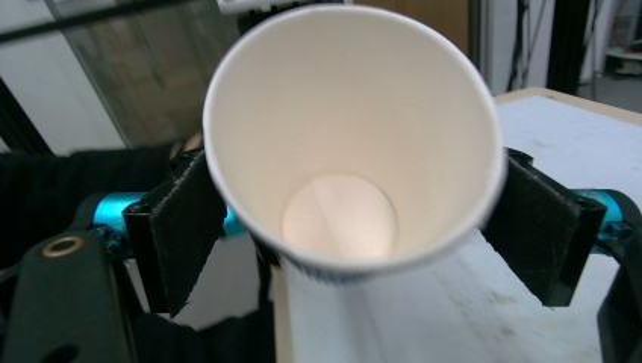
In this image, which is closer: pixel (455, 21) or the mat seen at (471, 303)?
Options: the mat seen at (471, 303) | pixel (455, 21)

the mat seen at (471, 303)

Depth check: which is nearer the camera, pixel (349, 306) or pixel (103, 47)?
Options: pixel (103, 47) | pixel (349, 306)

pixel (349, 306)

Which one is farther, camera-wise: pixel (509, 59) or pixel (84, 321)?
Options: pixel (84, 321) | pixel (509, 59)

pixel (509, 59)

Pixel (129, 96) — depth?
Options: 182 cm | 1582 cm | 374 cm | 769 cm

182 cm

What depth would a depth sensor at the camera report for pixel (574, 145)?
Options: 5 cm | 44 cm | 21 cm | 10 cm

44 cm

